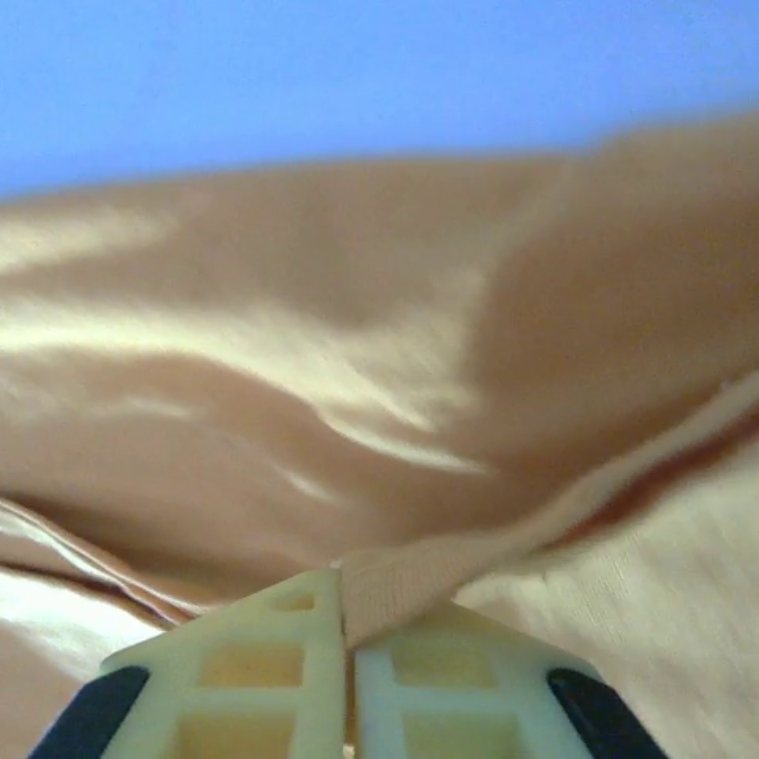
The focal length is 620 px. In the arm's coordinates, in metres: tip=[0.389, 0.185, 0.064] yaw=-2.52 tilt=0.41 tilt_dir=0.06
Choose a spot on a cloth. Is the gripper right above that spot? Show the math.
Cloth: at (130, 404)
Going straight down, the gripper lands at: (423, 483)
Offset right in the image ≈ -0.078 m
Offset up in the image ≈ 0.009 m
Image right, in the arm's axes = (cos(yaw), sin(yaw)) = (cos(-2.52), sin(-2.52)) = (-0.813, -0.582)
Image up, in the arm's axes = (-sin(yaw), cos(yaw)) = (0.582, -0.813)
Move = offset right × image right + offset up × image up = -0.078 × (-0.813, -0.582) + 0.009 × (0.582, -0.813) = (0.069, 0.038) m
Goal = tip + move = (0.389, 0.185) + (0.069, 0.038) = (0.458, 0.223) m
Distance to move = √(0.069² + 0.038²) = 0.079 m
Lined up (within 0.02 m)? 0.079 ≥ 0.02, so no
